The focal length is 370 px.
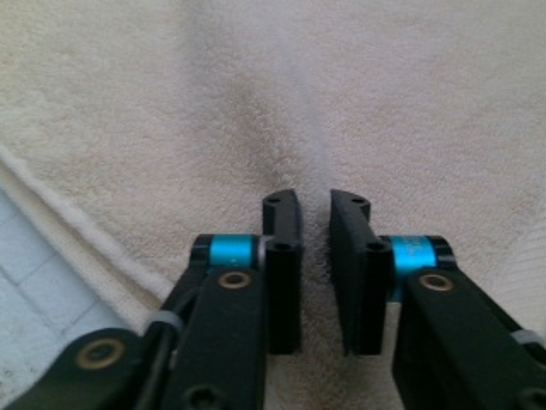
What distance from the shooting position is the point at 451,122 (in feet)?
0.512

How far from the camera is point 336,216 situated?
0.316 ft

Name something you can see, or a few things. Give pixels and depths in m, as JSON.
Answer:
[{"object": "towel", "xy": [342, 84], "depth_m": 0.171}]

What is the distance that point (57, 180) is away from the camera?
0.119m

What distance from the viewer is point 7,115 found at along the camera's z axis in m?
0.144

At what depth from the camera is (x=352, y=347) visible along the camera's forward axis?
0.081 metres

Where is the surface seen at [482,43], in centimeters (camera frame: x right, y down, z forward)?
(10.7, -8.3, 18.8)

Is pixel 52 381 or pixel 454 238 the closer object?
pixel 52 381

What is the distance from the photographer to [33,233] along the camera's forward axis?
123 millimetres

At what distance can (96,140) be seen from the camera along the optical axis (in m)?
0.136

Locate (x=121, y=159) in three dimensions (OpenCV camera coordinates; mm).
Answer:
(-53, -16, 130)

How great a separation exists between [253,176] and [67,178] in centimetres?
6.0

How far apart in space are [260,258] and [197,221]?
1.35 inches

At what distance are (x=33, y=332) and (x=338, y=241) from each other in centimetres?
9.0

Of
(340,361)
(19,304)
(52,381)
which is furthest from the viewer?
(19,304)

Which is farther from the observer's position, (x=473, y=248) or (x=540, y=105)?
(x=540, y=105)

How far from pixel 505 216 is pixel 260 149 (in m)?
0.084

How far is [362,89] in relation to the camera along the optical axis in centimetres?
17.0
